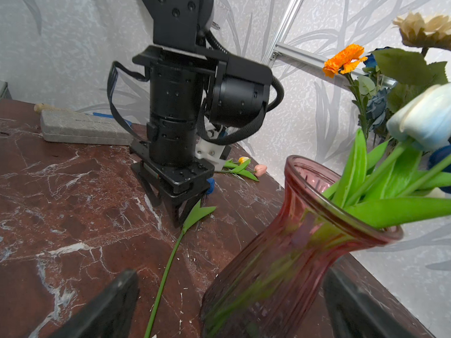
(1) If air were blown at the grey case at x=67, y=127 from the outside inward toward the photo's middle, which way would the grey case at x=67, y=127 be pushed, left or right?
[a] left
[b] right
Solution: b
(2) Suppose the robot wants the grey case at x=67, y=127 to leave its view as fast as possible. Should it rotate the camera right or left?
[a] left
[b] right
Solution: b
